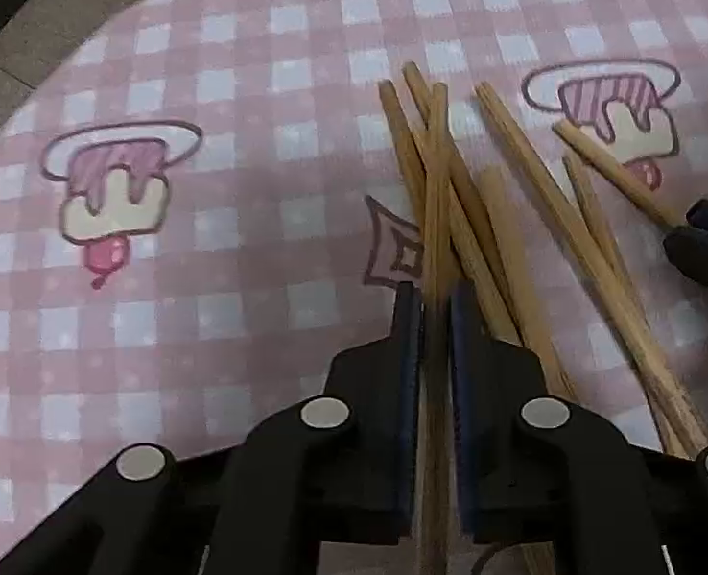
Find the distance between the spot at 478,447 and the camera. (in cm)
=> That's 8.2 cm.
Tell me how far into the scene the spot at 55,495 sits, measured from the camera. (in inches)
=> 5.4 in.
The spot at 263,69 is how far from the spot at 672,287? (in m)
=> It's about 0.137 m.
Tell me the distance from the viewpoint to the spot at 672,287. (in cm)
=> I'd estimate 14.4 cm.
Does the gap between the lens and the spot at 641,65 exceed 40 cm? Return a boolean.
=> False
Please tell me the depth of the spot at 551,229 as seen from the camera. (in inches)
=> 6.0 in, roughly.
